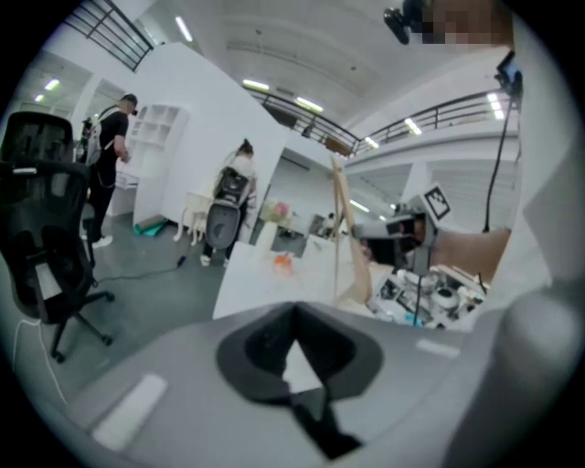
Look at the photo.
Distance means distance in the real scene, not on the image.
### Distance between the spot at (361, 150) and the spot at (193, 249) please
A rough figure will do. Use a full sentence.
The estimated distance from the spot at (193, 249) to the spot at (361, 150) is 4.9 m.

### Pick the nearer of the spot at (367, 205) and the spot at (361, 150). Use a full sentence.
Between the spot at (367, 205) and the spot at (361, 150), the one that comes first in depth is the spot at (361, 150).

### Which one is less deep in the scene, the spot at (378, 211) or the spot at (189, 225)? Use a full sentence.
In this photo, of the spot at (378, 211) and the spot at (189, 225), the one closer to the camera is the spot at (189, 225).

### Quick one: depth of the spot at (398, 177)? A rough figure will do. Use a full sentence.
The spot at (398, 177) lies at roughly 2.8 m from the camera.

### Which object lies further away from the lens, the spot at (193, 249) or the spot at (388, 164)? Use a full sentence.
Between the spot at (193, 249) and the spot at (388, 164), the more distant from the lens is the spot at (388, 164).

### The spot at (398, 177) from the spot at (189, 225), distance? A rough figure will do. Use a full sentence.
distance from the spot at (398, 177) to the spot at (189, 225) is roughly 4.6 m

